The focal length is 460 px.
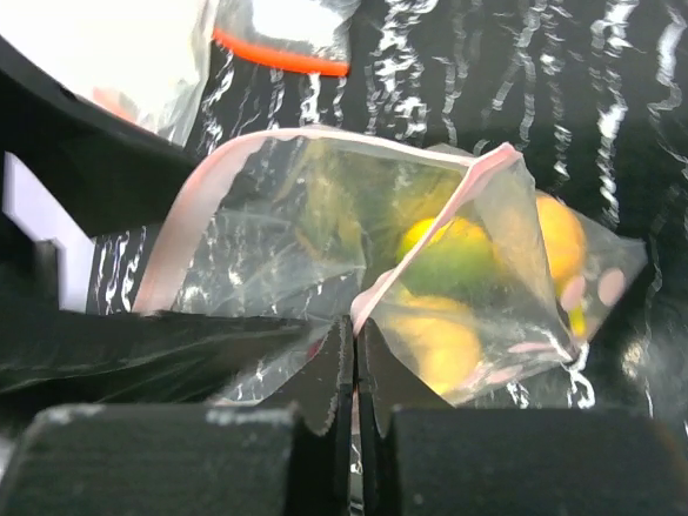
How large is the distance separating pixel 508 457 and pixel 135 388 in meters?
0.130

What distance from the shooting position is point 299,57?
56.3 centimetres

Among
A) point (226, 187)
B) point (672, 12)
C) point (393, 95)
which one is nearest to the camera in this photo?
point (226, 187)

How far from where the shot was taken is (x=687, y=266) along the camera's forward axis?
341mm

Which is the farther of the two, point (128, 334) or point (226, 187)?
point (226, 187)

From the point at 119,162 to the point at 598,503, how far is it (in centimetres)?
19.3

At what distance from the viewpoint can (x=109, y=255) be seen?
0.728m

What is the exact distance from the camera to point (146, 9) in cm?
64.3

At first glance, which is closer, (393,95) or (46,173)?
(46,173)

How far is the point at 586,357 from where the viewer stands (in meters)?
0.369

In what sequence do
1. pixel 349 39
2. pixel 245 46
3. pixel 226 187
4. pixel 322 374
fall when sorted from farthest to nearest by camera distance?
pixel 245 46 → pixel 349 39 → pixel 226 187 → pixel 322 374

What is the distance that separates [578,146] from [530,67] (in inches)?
3.54

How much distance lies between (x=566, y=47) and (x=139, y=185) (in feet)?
1.279

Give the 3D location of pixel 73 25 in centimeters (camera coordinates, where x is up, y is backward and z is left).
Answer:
(33.6, -68.0, 39.0)

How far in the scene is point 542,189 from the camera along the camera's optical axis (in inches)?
15.89

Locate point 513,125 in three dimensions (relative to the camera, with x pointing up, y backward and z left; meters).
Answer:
(0.124, -0.424, -0.158)

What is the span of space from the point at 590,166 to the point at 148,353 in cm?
38.4

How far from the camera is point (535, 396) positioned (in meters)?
0.386

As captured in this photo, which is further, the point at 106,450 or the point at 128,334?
the point at 128,334

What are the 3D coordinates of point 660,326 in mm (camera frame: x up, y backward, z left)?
(-53, -345, -246)

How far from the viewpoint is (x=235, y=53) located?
63.0cm

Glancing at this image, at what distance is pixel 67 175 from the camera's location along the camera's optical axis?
0.181 meters

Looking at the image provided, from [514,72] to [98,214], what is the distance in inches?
15.12
